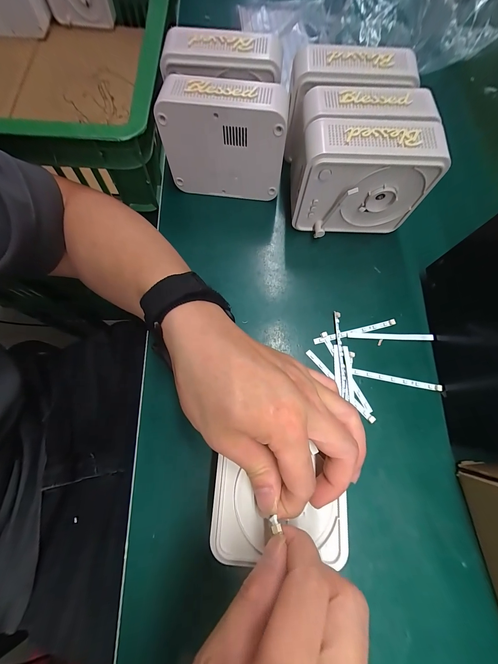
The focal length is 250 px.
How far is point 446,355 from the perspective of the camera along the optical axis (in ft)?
0.84

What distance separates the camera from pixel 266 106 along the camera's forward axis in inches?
8.84

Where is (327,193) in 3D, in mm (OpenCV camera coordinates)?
(77, -136, 246)

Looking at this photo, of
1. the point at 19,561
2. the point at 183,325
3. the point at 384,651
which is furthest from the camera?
the point at 19,561

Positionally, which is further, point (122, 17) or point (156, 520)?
point (122, 17)

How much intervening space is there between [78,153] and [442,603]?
0.50 m

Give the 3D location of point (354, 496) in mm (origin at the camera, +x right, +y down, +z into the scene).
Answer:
(93, 146, 221)

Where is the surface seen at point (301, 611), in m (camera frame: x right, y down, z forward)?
(0.024, 0.125, 0.112)

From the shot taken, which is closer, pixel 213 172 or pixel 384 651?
pixel 384 651

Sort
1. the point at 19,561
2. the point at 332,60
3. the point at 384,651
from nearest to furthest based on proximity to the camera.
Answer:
the point at 384,651
the point at 332,60
the point at 19,561

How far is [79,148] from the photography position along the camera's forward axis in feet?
0.79

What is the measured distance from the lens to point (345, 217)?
0.27 m

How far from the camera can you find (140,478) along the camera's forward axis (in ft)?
0.74

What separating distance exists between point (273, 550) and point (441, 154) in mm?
319

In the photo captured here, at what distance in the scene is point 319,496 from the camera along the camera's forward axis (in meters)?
0.17

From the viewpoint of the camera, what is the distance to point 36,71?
490mm

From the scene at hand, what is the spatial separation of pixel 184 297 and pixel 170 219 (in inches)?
9.61

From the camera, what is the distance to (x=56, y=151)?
244 mm

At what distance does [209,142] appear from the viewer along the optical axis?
0.25 meters

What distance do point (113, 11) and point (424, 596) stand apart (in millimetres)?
1096

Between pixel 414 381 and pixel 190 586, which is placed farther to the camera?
pixel 414 381

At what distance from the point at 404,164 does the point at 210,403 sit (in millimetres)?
249

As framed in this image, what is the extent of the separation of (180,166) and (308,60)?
0.532ft
